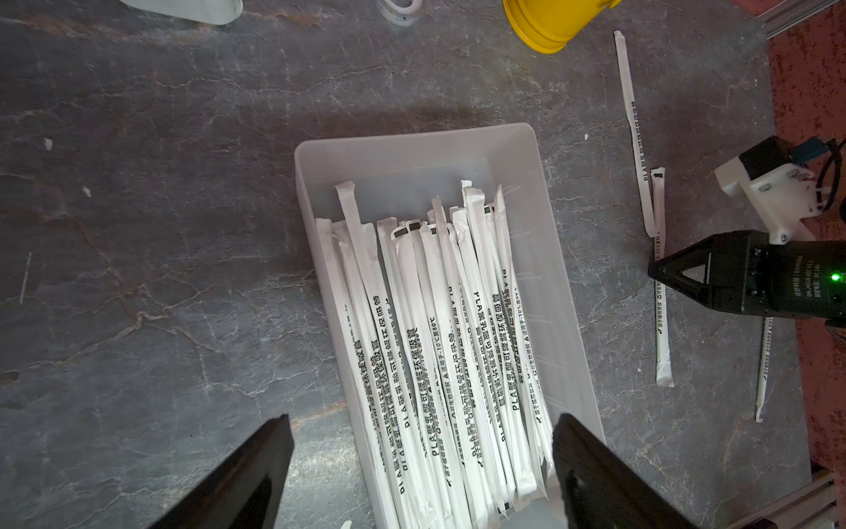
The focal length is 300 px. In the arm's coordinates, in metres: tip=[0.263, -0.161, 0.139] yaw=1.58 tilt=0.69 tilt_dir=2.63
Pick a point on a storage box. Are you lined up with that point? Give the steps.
Storage box: at (401, 169)
Spot straight below the gripper: (354, 361)
Offset right in the image: about 0.036 m
Offset up in the image: about 0.137 m
Image right, in the arm's axes = (cos(yaw), sin(yaw)) = (cos(1.58), sin(1.58)) = (-0.009, 1.000)
Image up, in the arm's axes = (-sin(yaw), cos(yaw)) = (-1.000, -0.009)
Move = offset right * image right + offset up * image up = 0.036 * (-0.009, 1.000) + 0.137 * (-1.000, -0.009) = (-0.137, 0.035) m
Goal = tip + move = (0.263, -0.161) + (-0.137, 0.035) = (0.126, -0.126) m
Length of the move = sqrt((-0.137)^2 + 0.035^2) = 0.141 m
Lined up (within 0.02 m)? 0.141 >= 0.02, so no
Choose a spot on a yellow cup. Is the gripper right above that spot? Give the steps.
Yellow cup: at (547, 23)
Spot straight below the gripper: (354, 361)
Offset right in the image: about 0.175 m
Offset up in the image: about 0.286 m
Image right, in the arm's axes = (cos(yaw), sin(yaw)) = (cos(1.58), sin(1.58)) = (-0.009, 1.000)
Image up, in the arm's axes = (-sin(yaw), cos(yaw)) = (-1.000, -0.009)
Move = offset right * image right + offset up * image up = 0.175 * (-0.009, 1.000) + 0.286 * (-1.000, -0.009) = (-0.288, 0.172) m
Goal = tip + move = (0.263, -0.161) + (-0.288, 0.172) = (-0.025, 0.011) m
Length of the move = sqrt((-0.288)^2 + 0.172^2) = 0.335 m
Lined up (within 0.02 m)? 0.335 >= 0.02, so no
